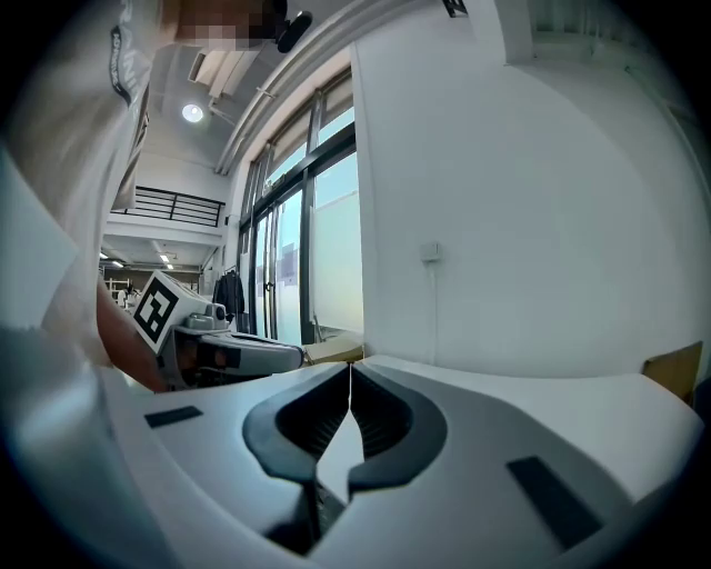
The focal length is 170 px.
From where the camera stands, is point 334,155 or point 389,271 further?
point 334,155

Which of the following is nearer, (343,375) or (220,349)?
(343,375)

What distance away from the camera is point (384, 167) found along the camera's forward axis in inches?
32.57

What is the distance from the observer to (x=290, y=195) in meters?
1.991

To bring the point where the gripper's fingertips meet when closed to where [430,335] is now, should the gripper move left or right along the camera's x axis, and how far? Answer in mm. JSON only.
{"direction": "right", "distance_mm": 339}

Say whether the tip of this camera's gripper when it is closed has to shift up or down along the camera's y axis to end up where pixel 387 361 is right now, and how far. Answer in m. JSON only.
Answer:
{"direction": "down", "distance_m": 0.310}

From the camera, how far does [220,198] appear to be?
11.636 ft

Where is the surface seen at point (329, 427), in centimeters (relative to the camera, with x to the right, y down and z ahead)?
(-1.6, 8.7, 8.2)

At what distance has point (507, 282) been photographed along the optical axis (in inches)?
19.86

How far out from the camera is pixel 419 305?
2.384 ft

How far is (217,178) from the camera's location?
341.6cm

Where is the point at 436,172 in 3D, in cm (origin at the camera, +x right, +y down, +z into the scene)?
(37.8, -51.7, 66.2)

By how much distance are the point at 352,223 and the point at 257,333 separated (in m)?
2.452

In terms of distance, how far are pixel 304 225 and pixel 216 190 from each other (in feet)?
13.557

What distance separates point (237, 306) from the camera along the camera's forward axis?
249.6cm

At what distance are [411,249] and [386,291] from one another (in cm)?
24.0

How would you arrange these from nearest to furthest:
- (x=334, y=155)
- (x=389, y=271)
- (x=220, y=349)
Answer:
(x=220, y=349)
(x=389, y=271)
(x=334, y=155)

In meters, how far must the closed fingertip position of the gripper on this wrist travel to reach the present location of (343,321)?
1.364

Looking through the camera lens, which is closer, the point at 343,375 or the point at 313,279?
the point at 343,375

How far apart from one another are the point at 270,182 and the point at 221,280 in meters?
1.806

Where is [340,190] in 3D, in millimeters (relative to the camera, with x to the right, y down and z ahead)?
(-143, -885, 1489)

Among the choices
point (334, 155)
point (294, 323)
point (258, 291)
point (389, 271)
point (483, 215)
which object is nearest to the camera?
point (483, 215)

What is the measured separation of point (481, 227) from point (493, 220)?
0.057 m

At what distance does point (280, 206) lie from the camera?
2.149m

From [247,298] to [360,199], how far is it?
2.826 meters

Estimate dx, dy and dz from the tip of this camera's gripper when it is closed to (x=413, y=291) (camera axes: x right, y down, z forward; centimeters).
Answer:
(27.4, -1.2, 63.7)

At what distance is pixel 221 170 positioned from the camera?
3.458m
